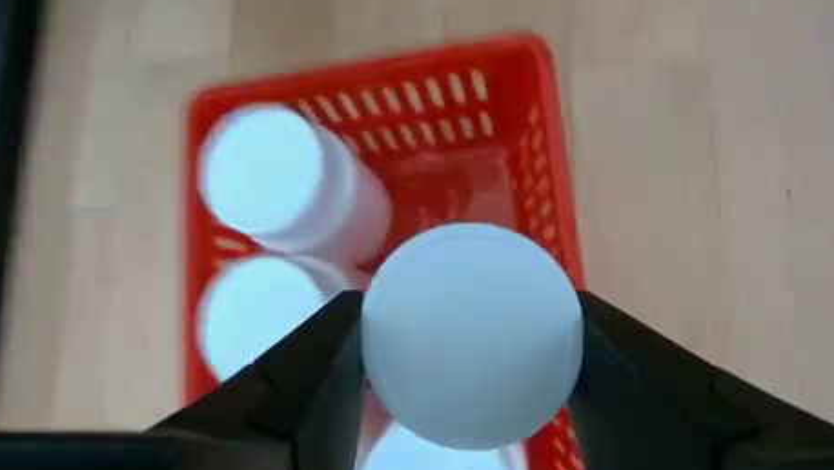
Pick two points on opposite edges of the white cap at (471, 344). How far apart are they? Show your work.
True size ≈ 3.5 cm
Endpoints: (471, 224), (471, 447)
Apparent size = 447 - 224 = 223 px
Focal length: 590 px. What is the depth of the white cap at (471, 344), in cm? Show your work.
Distance from the camera = focal length * true size / apparent size = 590 * 3.5 / 223 = 9.3 cm
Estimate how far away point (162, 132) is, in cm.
24.8
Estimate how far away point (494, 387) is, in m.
0.090
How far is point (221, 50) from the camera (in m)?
0.250
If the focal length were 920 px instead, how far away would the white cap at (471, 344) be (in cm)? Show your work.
Distance from the camera = focal length * true size / apparent size = 920 * 3.5 / 223 = 14.4 cm
